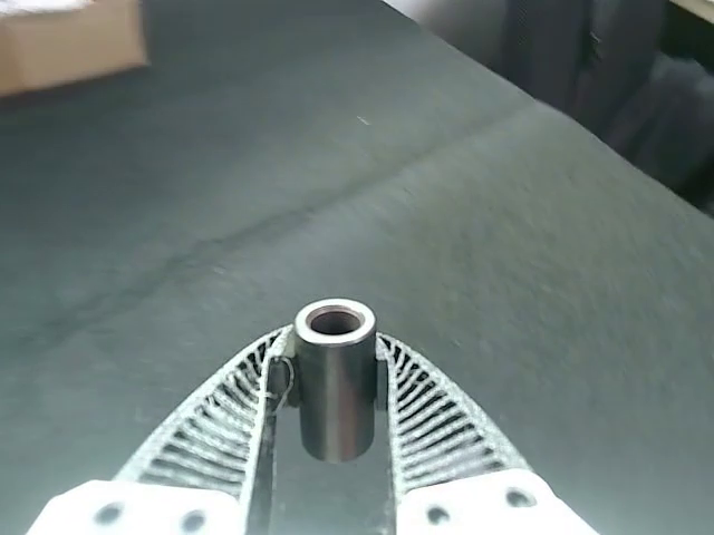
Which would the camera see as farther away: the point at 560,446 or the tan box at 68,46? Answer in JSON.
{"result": "tan box at 68,46"}
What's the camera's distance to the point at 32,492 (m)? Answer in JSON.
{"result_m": 0.196}
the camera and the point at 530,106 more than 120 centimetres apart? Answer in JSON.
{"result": false}
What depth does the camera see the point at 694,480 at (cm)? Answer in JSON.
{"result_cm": 25.3}
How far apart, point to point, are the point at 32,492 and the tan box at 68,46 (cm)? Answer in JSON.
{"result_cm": 28.9}
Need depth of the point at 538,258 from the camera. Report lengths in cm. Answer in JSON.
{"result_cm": 33.7}
